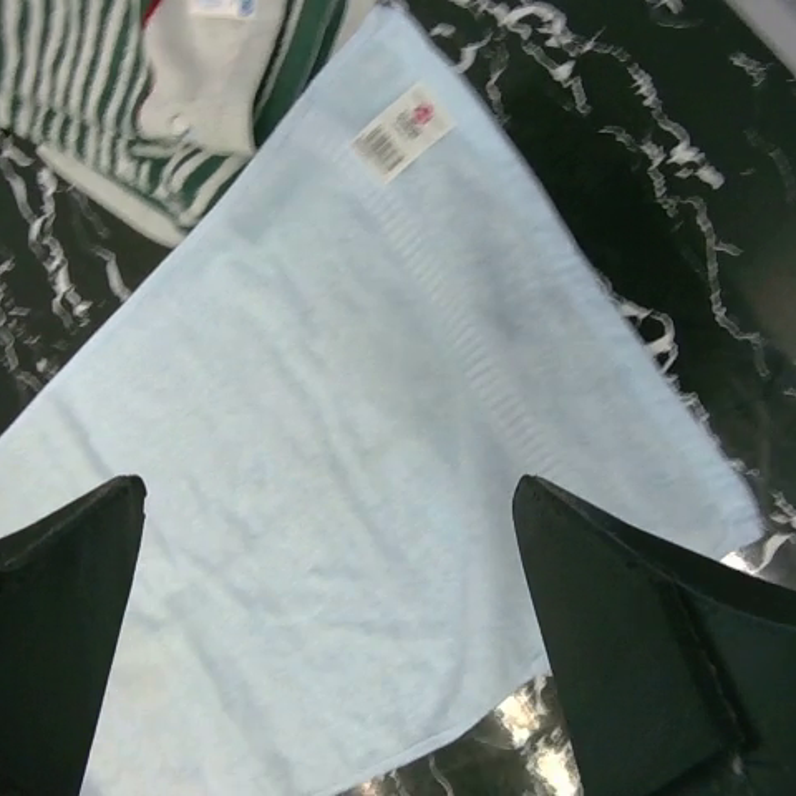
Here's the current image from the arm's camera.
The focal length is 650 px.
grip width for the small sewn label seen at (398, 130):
30 mm
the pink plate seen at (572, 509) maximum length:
not in the image
